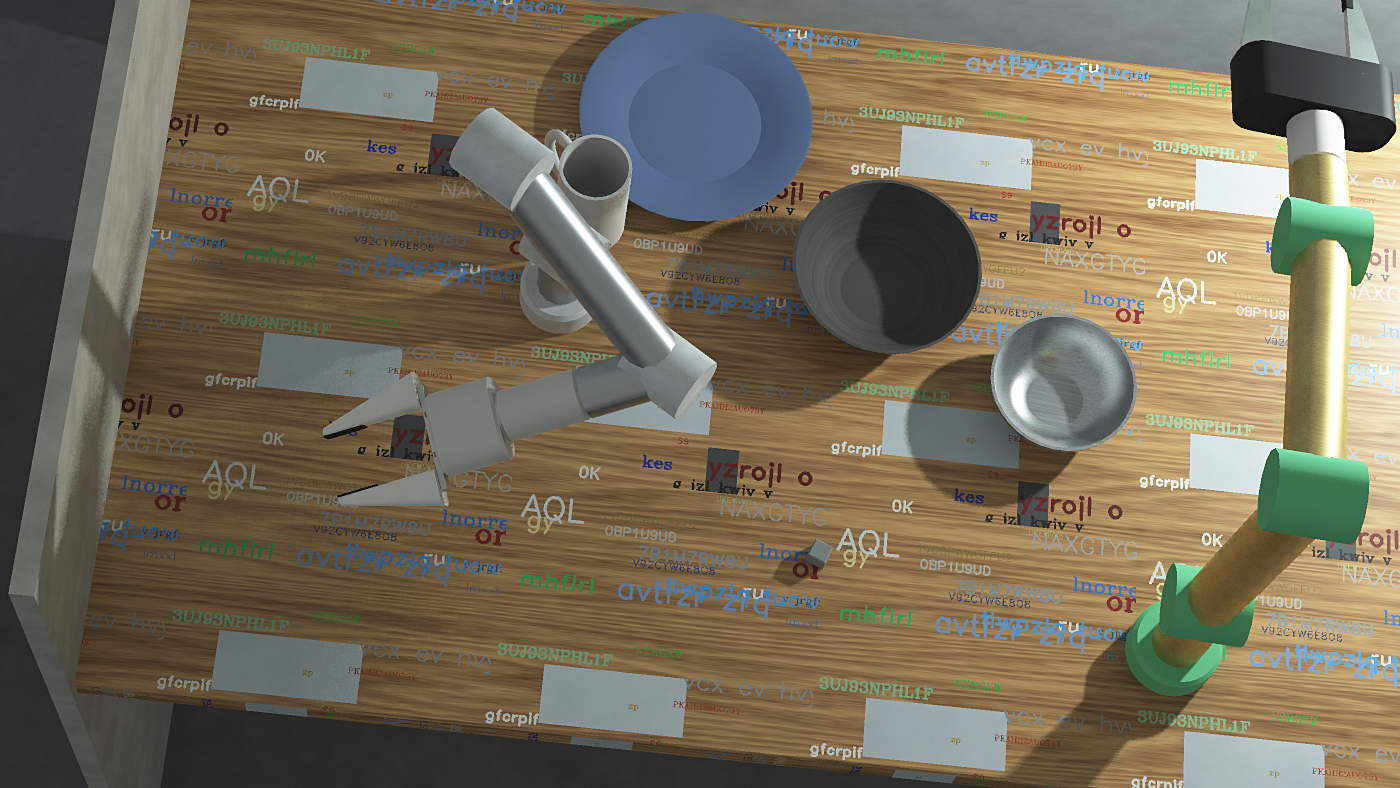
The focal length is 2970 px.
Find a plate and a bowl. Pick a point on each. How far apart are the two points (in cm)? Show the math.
Plate: pixel (700, 114), depth ≈ 281.9 cm
Bowl: pixel (887, 266), depth ≈ 277.6 cm
Difference in the image plane ≈ 22.8 cm
Depth difference = 281.9 - 277.6 = 4.3 cm
Distance = sqrt(difference in the image plane^2 + depth difference^2) = sqrt(22.8^2 + 4.3^2) = 23.2 cm
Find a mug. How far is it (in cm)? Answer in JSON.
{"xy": [594, 179], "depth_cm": 275.6}
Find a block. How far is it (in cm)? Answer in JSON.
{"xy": [819, 553], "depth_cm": 264.8}
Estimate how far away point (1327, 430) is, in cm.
223.1
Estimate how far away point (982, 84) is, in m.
2.862
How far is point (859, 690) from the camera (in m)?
2.622
